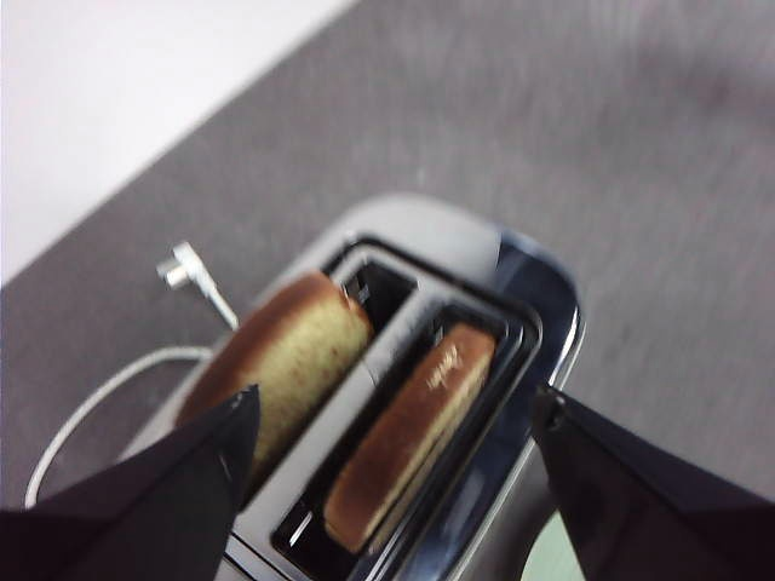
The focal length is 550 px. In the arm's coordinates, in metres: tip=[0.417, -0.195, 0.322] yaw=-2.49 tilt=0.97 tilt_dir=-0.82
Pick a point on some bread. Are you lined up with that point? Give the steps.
Bread: at (407, 436)
Spot straight below the gripper: (446, 537)
Error right in the picture ≈ -0.012 m
Error up in the picture ≈ 0.034 m
Picture right, in the arm's axes = (cos(yaw), sin(yaw)) = (cos(-2.49), sin(-2.49)) = (-0.795, -0.606)
Picture up, in the arm's axes = (-sin(yaw), cos(yaw)) = (0.606, -0.795)
Move = error right × picture right + error up × picture up = -0.012 × (-0.795, -0.606) + 0.034 × (0.606, -0.795) = (0.030, -0.020) m
New position = tip + move = (0.417, -0.195) + (0.030, -0.020) = (0.447, -0.215) m
Distance to move = √(0.030² + (-0.020)²) = 0.036 m
Lined up (within 0.02 m)? 0.036 ≥ 0.02, so no
